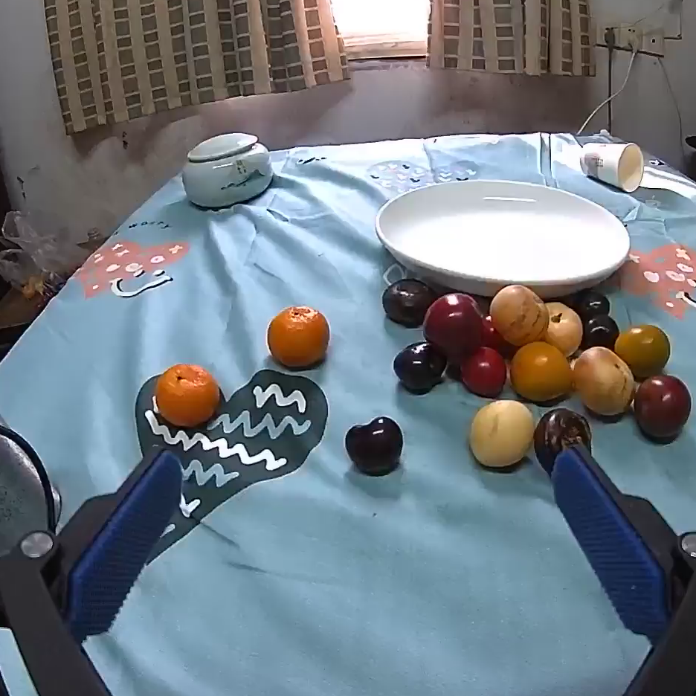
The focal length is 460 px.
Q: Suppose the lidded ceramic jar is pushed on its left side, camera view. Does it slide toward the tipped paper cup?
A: yes
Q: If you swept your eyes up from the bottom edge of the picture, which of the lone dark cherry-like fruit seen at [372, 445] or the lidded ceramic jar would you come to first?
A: the lone dark cherry-like fruit
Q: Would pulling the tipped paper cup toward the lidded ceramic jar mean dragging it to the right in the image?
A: no
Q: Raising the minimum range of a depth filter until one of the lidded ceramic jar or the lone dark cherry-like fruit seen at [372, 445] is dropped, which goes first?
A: the lone dark cherry-like fruit
